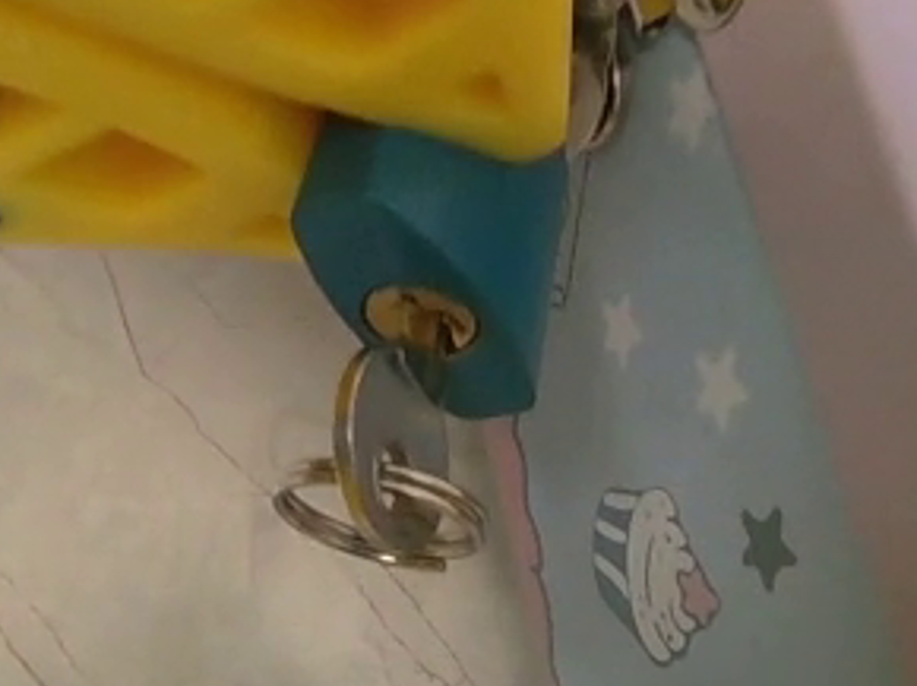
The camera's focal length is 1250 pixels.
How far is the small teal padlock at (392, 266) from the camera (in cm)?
8.9
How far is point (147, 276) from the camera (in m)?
0.16
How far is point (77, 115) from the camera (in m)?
0.07
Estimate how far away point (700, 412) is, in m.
0.11
